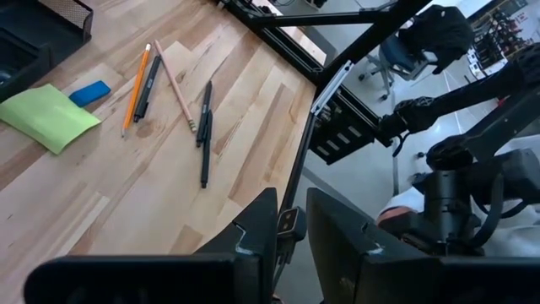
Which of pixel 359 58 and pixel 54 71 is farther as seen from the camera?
pixel 359 58

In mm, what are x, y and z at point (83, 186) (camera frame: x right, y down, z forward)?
(-223, 38, 320)

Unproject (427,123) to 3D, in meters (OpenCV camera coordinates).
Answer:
(0.393, -0.077, 0.686)

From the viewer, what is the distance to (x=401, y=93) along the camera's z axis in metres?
3.31

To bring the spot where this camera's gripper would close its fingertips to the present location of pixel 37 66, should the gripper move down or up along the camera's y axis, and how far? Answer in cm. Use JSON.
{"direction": "up", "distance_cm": 12.4}

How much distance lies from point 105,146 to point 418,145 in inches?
133.32

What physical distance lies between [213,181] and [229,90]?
20.0 centimetres

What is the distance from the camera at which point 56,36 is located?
1.237 feet

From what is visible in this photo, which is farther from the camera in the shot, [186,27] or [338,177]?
[338,177]

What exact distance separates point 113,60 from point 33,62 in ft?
0.38

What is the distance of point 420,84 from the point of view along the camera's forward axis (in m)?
3.57

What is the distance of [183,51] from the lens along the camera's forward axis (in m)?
0.51

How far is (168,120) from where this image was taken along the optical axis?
16.76 inches

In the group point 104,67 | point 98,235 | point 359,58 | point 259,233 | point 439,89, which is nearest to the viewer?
point 259,233

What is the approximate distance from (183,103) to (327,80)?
1.308ft

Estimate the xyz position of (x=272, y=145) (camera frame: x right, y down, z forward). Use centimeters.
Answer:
(0.1, -1.7, 53.5)

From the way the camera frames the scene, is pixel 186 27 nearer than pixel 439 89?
Yes

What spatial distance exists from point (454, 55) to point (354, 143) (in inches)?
108.96

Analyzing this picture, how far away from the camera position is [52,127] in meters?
0.32

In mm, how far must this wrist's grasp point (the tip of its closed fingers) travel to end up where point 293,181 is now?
417

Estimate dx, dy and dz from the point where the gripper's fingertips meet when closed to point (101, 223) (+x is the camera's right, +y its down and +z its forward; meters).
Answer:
(-0.208, 0.061, 0.205)

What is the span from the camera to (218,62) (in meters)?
0.55

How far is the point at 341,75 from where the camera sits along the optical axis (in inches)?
25.94

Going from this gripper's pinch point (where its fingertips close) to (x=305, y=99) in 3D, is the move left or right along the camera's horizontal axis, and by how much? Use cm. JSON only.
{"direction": "right", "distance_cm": 7.4}

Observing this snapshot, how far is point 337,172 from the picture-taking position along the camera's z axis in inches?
79.56

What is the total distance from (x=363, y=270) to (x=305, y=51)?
744 millimetres

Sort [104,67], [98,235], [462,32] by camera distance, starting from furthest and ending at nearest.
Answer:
[462,32], [104,67], [98,235]
